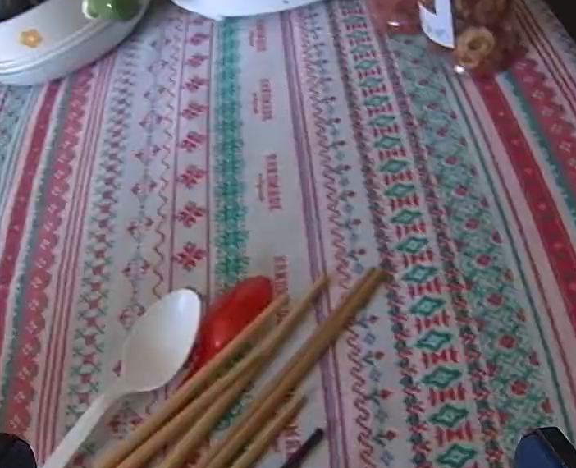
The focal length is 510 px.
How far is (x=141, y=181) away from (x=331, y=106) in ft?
0.419

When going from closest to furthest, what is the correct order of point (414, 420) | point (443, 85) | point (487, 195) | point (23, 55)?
point (414, 420)
point (487, 195)
point (443, 85)
point (23, 55)

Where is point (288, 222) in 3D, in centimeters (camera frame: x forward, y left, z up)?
(32.7, 0.0, 0.6)

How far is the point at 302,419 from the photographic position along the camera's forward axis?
25.7 cm

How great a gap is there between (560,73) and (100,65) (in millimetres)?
348

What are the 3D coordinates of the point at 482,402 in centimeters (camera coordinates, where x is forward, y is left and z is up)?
(24.0, -8.2, -7.0)

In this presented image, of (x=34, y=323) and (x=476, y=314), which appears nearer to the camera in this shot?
(x=476, y=314)

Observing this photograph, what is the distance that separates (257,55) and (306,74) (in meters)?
0.048

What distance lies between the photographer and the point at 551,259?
0.885 ft

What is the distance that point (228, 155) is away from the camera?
1.207 feet

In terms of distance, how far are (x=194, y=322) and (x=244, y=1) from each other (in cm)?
25.6

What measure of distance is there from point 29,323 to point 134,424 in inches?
4.00

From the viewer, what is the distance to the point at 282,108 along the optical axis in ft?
1.249

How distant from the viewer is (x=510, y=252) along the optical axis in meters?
0.280

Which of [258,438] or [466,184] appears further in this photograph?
[466,184]

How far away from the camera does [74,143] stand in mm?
415

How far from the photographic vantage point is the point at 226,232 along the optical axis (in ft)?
1.090

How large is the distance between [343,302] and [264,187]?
0.094 meters

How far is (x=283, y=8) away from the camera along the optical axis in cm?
42.5

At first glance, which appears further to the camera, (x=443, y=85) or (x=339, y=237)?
(x=443, y=85)

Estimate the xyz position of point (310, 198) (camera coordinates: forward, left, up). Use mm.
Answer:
(333, -12, 20)

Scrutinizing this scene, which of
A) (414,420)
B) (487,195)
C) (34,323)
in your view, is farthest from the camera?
(34,323)

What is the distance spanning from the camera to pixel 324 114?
36.7 cm
